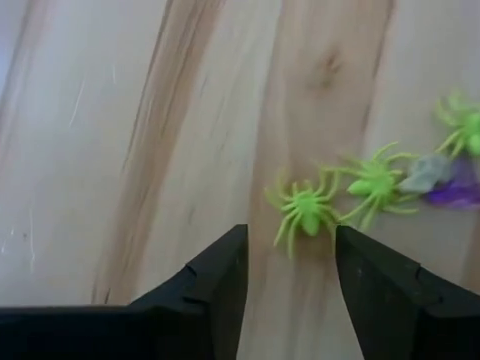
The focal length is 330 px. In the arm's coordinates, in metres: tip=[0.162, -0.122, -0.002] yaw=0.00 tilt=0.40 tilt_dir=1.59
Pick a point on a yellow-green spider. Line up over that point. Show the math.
Yellow-green spider: pixel (305, 208)
Going straight down, the gripper lands at: (292, 236)
Offset right in the picture ≈ 0.004 m
Offset up in the picture ≈ 0.011 m
Picture right, in the arm's axes = (cos(yaw), sin(yaw)) = (cos(0.00), sin(0.00)) = (1.000, 0.000)
Picture up, in the arm's axes = (-sin(yaw), cos(yaw)) = (0.000, 1.000)
Move = offset right × picture right + offset up × picture up = 0.004 × (1.000, 0.000) + 0.011 × (0.000, 1.000) = (0.004, 0.011) m
New position = tip + move = (0.162, -0.122) + (0.004, 0.011) = (0.166, -0.111) m
Distance to move = √(0.004² + 0.011²) = 0.012 m
Lined up already (within 0.02 m)? 0.012 < 0.02, so yes
